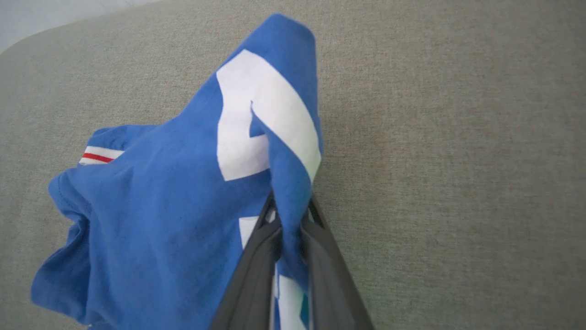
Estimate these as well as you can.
estimated depth of point (349, 197)	15.2 cm
point-to-point distance point (284, 215)–point (368, 134)	11.1 cm
point (536, 212) distance from lens	13.0 cm
farther item, point (368, 134) vs point (431, 261)	point (368, 134)
camera range to point (96, 81)	25.6 cm
